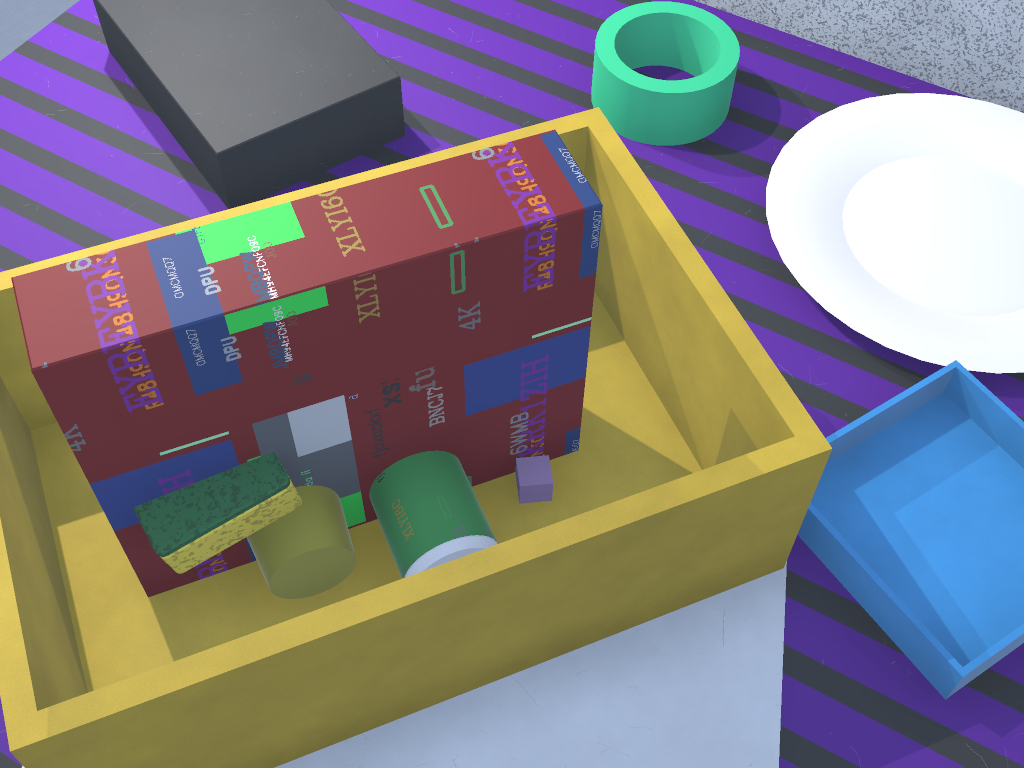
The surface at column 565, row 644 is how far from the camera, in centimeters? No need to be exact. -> Approximately 62 centimeters.
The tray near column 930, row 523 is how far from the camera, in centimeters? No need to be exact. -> Somewhere near 68 centimeters.
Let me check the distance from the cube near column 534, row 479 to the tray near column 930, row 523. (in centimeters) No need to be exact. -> approx 23 centimeters
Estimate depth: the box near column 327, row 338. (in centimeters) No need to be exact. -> The depth is 54 centimeters.
